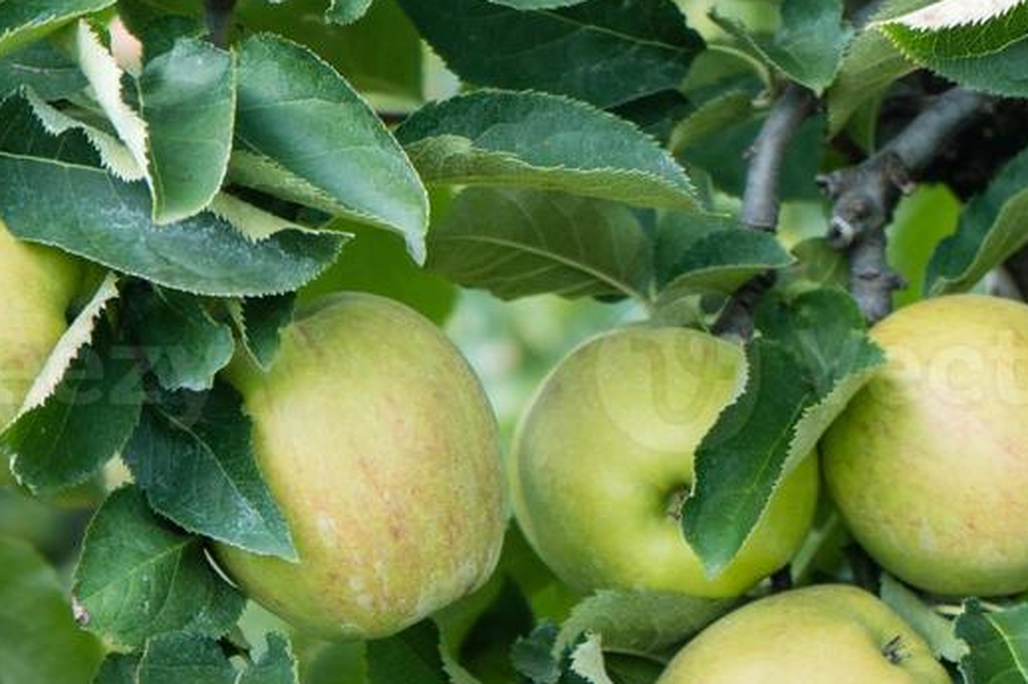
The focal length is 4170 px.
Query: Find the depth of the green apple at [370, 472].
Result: 87.5 centimetres.
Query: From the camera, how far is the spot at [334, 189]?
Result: 84.5 centimetres.
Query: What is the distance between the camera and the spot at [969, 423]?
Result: 92.5 centimetres.
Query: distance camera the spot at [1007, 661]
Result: 90.7 centimetres.
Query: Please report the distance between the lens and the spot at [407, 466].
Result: 88.0 centimetres.
